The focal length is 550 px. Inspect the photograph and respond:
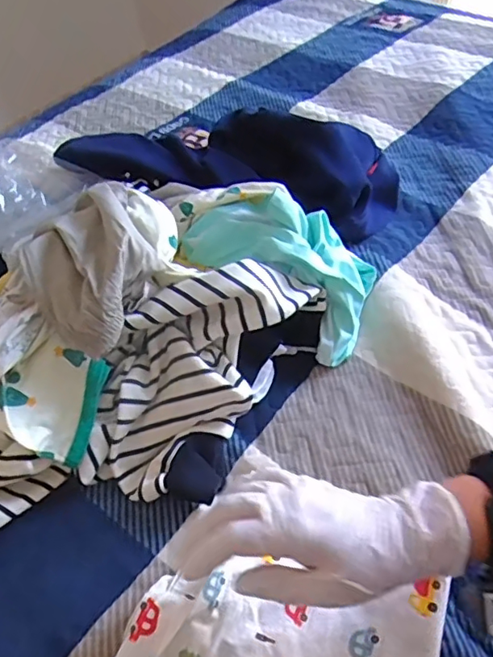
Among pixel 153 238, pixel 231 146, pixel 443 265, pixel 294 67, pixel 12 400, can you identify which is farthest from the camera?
pixel 294 67

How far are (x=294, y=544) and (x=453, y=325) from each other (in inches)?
14.04

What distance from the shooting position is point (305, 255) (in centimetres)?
53.1

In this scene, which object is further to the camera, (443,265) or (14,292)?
(443,265)

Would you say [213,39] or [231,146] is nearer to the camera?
[231,146]

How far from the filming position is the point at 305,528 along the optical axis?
1.116 ft

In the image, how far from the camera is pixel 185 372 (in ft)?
1.65

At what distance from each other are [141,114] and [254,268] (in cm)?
52.8

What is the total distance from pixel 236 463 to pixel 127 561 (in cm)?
12.7

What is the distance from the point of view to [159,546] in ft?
1.57

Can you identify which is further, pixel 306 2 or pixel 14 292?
pixel 306 2

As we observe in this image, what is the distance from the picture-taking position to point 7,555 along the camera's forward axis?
470 millimetres

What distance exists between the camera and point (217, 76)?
0.98m

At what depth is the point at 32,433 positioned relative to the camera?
0.49 m

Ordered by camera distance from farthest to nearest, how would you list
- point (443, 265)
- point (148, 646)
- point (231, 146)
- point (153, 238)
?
point (231, 146), point (443, 265), point (153, 238), point (148, 646)

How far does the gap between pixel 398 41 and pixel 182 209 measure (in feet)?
2.18

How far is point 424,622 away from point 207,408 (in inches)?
9.44

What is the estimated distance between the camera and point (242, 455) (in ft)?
1.72

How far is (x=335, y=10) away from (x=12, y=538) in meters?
1.14

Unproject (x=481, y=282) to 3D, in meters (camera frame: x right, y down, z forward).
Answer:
(0.274, -0.054, 0.636)

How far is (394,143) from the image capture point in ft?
2.67

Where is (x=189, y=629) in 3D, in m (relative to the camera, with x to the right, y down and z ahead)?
(-0.041, 0.217, 0.399)

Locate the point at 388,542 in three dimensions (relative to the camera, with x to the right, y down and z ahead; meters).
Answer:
(0.088, 0.133, 0.342)
